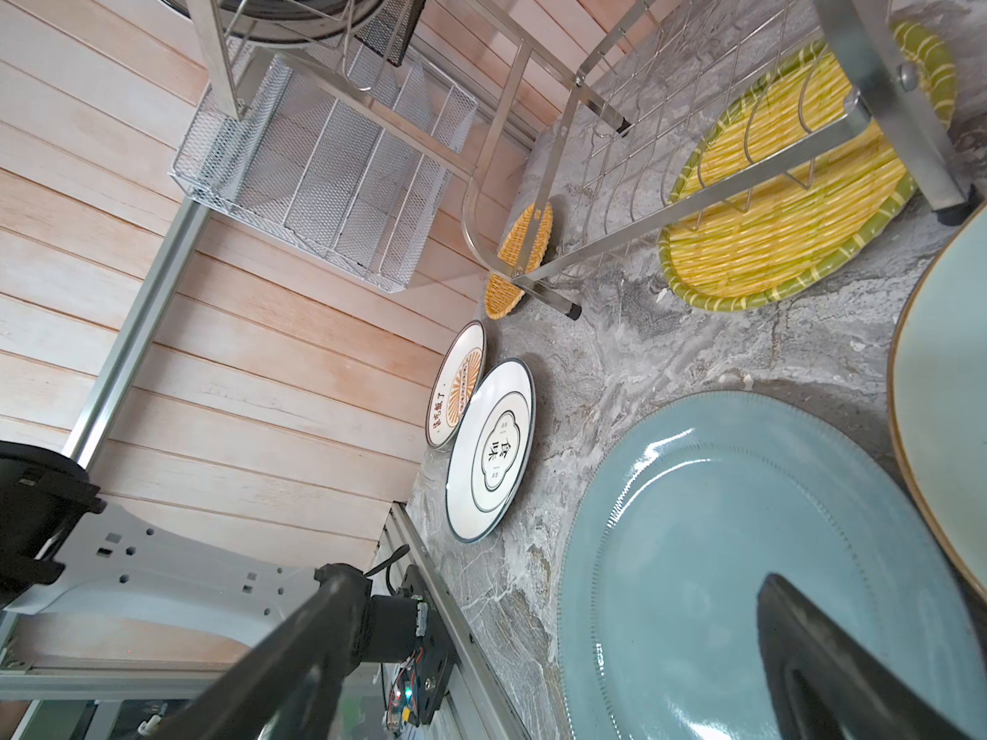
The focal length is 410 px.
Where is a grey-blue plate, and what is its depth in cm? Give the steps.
Position in the image: (732, 491)
Edge pixels: (564, 565), (946, 565)
Apparent size = 946 − 564 = 382 px
Actual size ≈ 21.2 cm
Depth = focal length × actual size / apparent size = 410 × 21.2 / 382 = 22.8 cm
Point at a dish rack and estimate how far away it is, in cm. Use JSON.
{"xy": [333, 176], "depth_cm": 61.3}
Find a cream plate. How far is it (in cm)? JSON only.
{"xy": [490, 456], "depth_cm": 49.4}
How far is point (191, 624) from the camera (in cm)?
32.8
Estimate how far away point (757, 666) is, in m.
0.19
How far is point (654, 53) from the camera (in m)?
0.51
